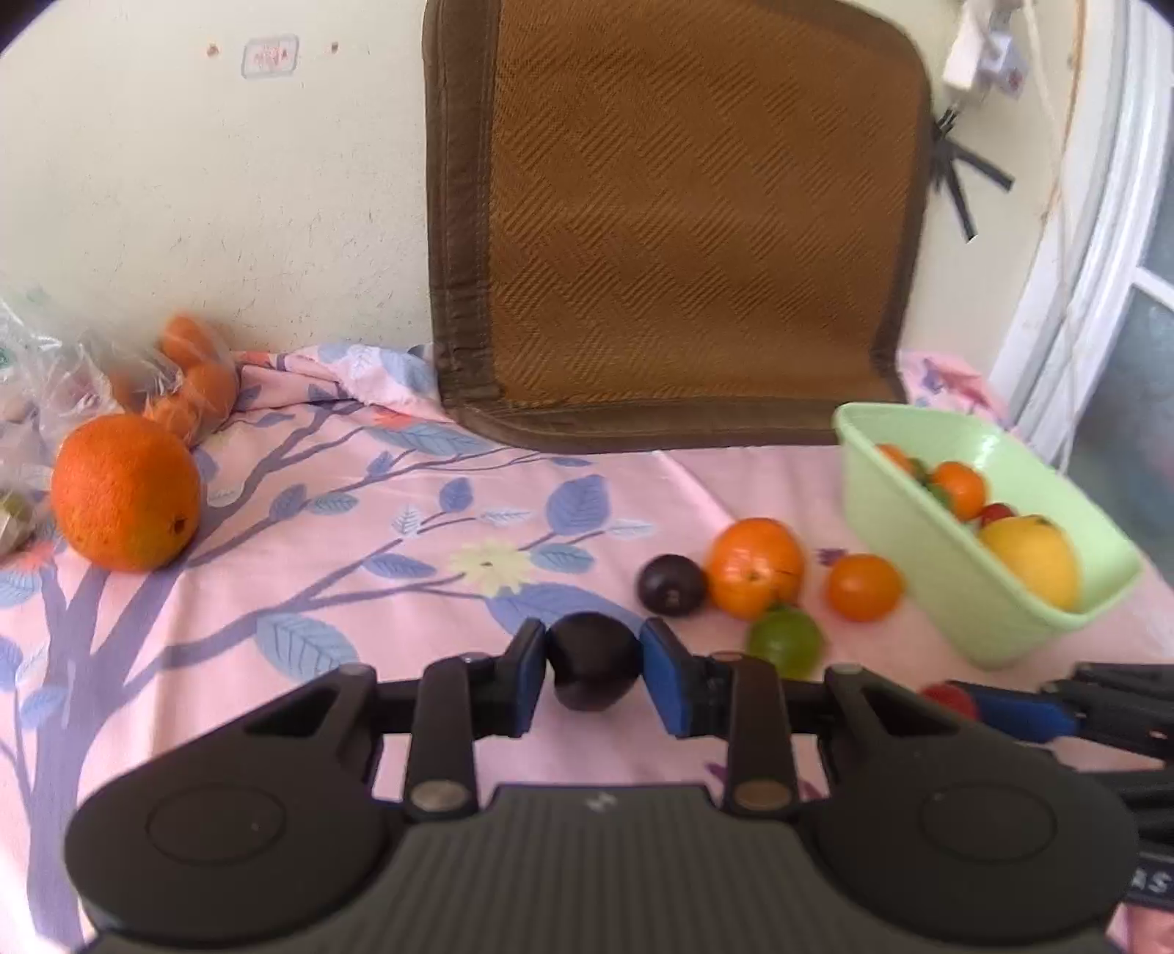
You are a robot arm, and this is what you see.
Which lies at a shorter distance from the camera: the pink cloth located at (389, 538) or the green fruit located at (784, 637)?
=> That would be the green fruit.
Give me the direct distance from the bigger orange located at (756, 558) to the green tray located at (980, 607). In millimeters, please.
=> About 105 mm apart.
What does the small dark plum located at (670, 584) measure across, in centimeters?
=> I'd put it at 2.5 cm.
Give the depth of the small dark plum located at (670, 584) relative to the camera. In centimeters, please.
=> 19.2 cm.
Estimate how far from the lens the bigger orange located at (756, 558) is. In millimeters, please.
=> I'd estimate 190 mm.
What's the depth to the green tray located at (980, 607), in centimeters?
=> Around 18.5 cm.
